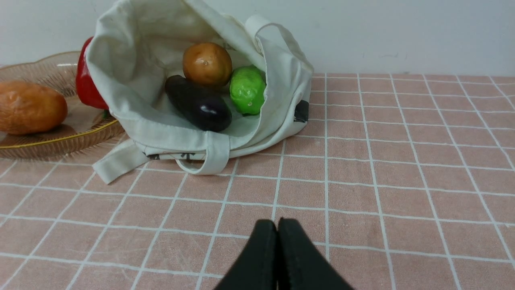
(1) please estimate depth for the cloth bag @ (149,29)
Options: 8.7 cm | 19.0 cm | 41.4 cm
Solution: 41.4 cm
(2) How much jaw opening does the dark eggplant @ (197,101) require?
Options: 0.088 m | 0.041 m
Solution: 0.041 m
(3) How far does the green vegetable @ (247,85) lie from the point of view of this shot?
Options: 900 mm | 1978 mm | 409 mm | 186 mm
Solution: 409 mm
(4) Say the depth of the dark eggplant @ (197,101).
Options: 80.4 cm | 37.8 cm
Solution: 37.8 cm
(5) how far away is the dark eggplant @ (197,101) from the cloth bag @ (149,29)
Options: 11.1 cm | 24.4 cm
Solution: 11.1 cm
